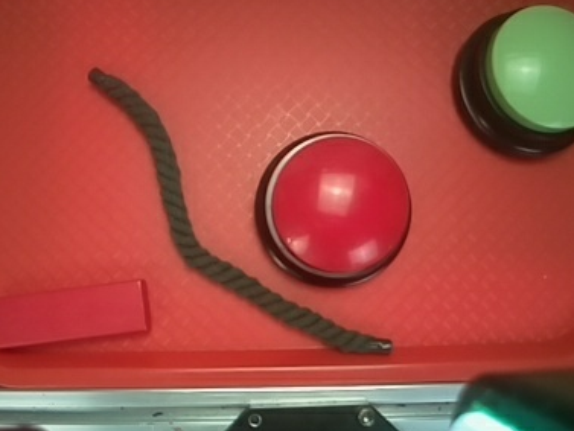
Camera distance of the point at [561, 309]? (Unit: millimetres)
296 millimetres
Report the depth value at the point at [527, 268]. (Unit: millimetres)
299 millimetres
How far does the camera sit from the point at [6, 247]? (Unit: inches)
11 inches
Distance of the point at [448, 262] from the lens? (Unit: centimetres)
30 centimetres
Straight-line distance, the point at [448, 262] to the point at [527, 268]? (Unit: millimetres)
49 millimetres
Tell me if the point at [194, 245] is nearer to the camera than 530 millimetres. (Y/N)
Y
